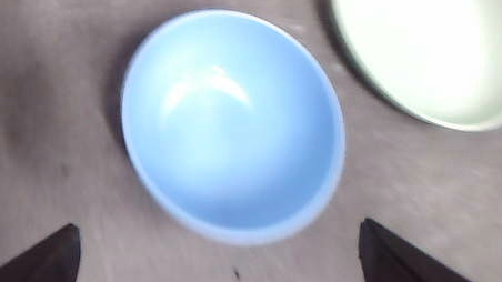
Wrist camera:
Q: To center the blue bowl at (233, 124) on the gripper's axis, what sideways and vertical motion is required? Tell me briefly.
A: It's 0.7 cm to the right and 5.3 cm down.
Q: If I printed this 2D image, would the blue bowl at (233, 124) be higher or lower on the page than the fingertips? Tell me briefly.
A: The blue bowl at (233, 124) is higher in the 2D image.
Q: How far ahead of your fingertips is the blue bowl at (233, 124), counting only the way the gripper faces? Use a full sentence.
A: Moving straight along its axis, the tool tip reaches the level of the blue bowl at (233, 124) after 20.9 cm.
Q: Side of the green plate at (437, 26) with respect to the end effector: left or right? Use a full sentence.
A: In this image, the green plate at (437, 26) sits on the gripper's right.
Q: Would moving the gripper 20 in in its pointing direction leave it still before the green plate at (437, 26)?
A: Nope
